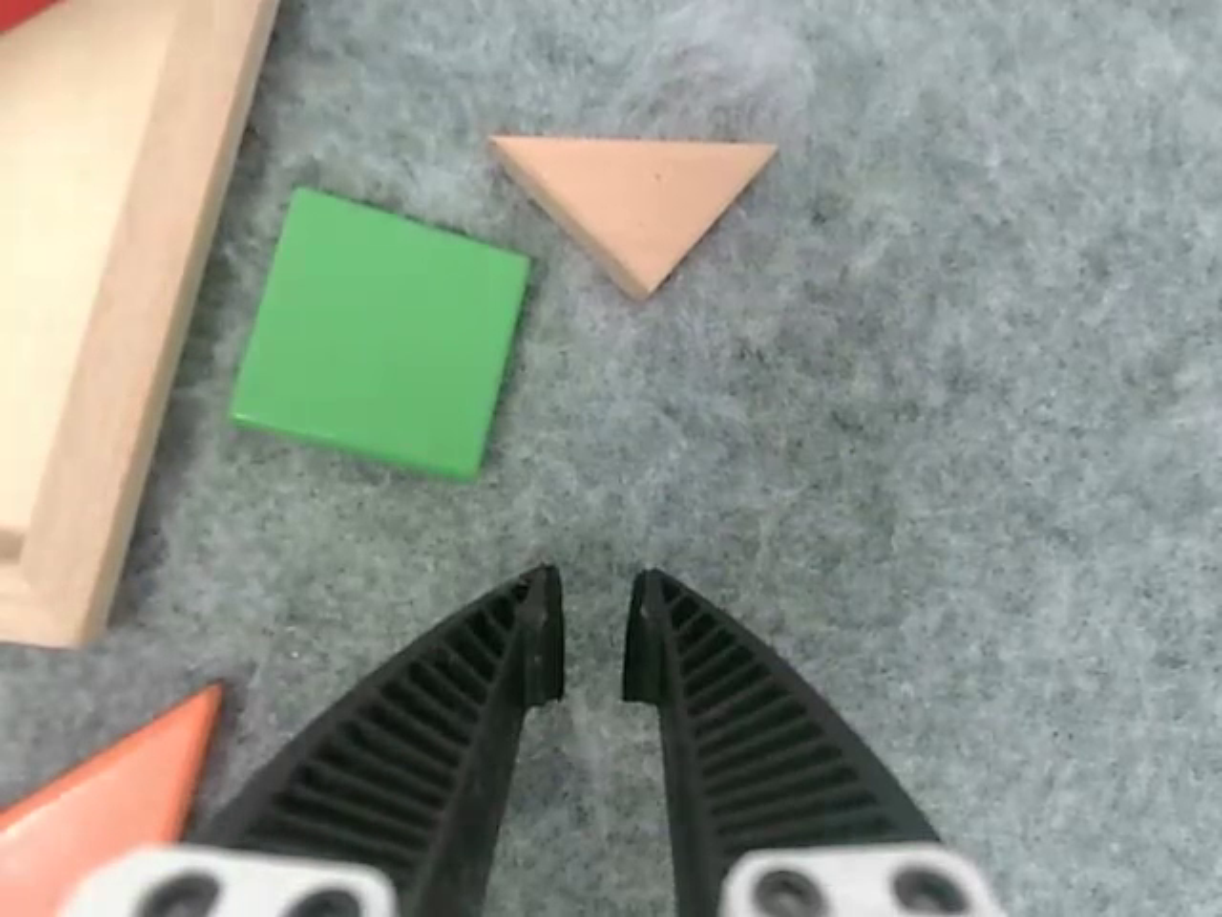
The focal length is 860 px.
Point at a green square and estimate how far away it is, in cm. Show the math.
Location: (388, 314)
Endpoints: (263, 304), (503, 366)
Apparent span = sqrt((503 - 263)^2 + (366 - 304)^2) = 248 px
Real span ≈ 3.3 cm
Depth = focal length * real span / apparent span = 860 * 3.3 / 248 = 11.4 cm
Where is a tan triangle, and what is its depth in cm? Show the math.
Location: (638, 201)
Endpoints: (629, 292), (634, 140)
Apparent span = sqrt((634 - 629)^2 + (292 - 140)^2) = 152 px
Real span ≈ 2.3 cm
Depth = focal length * real span / apparent span = 860 * 2.3 / 152 = 13.0 cm
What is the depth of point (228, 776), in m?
0.120
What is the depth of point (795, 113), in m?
0.148
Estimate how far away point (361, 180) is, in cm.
12.9
